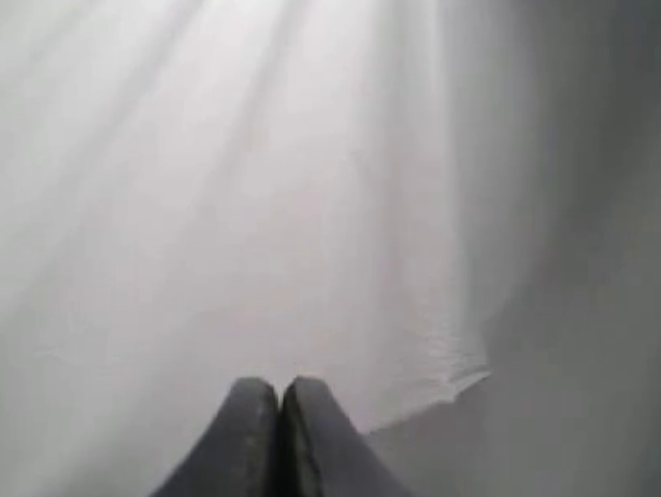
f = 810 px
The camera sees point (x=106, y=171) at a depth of 962 mm.
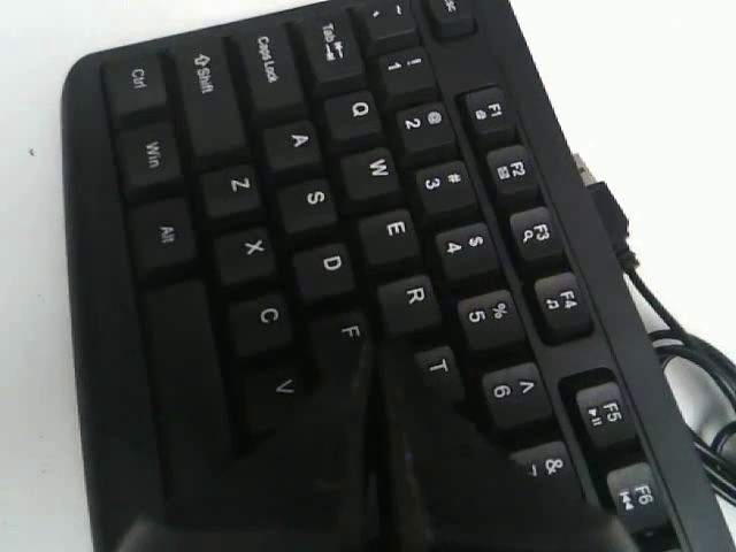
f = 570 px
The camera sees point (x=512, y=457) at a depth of 133 mm.
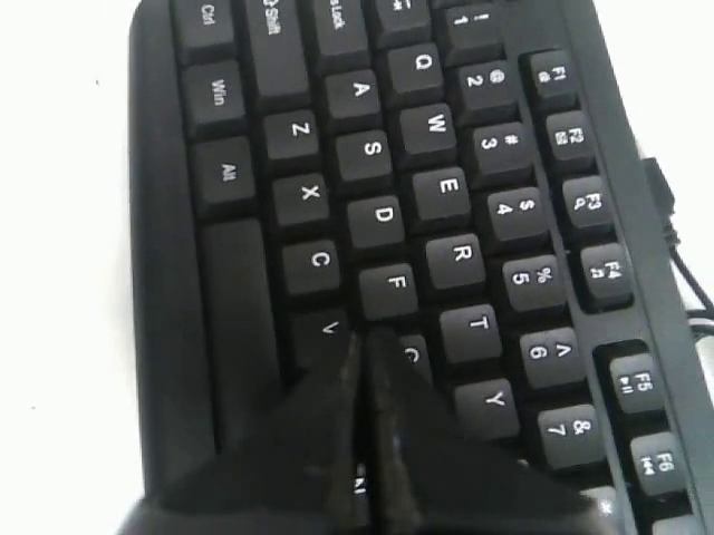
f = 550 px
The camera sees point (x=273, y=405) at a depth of 137 mm.
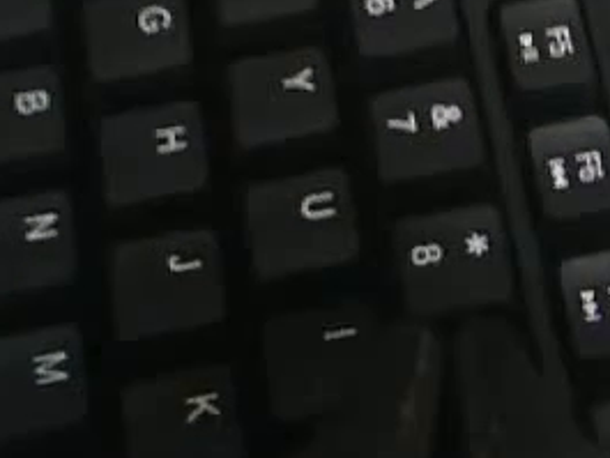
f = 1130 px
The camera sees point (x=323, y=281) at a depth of 152 mm.
